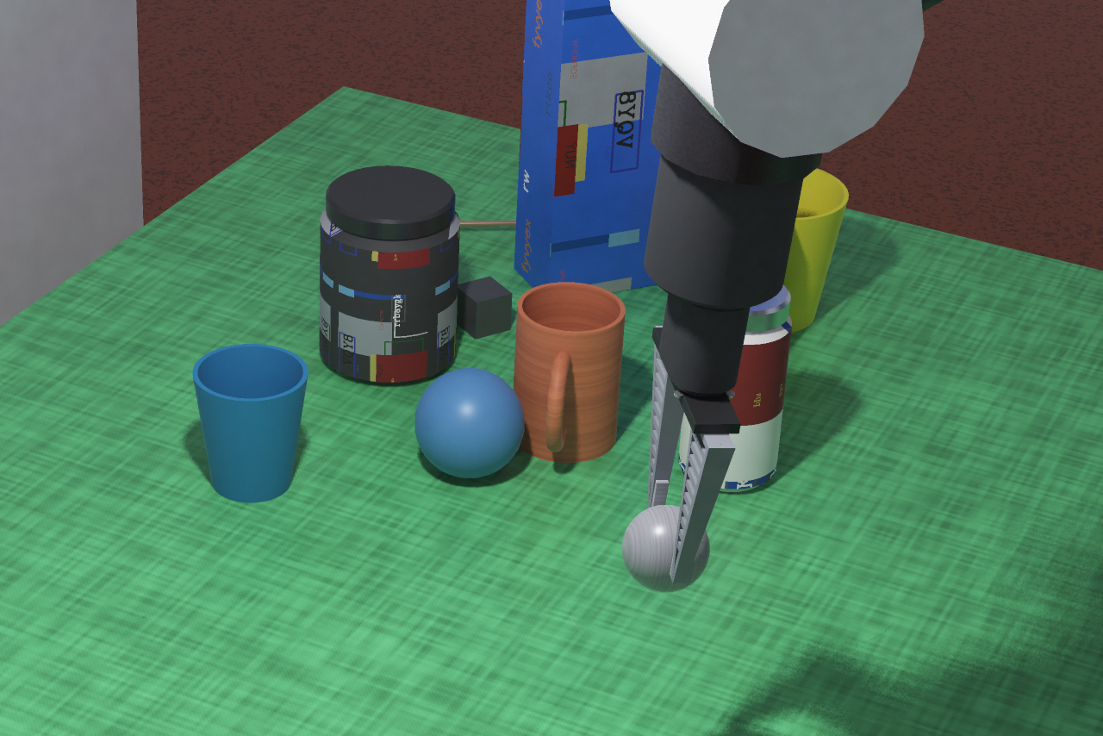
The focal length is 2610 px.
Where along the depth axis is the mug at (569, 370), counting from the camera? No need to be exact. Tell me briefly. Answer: 1.6 metres.
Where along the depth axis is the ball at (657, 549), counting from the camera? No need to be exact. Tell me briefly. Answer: 1.3 metres.
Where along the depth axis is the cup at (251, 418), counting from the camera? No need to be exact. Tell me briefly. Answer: 1.5 metres.
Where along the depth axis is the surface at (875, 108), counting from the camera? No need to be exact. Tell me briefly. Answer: 1.1 metres.
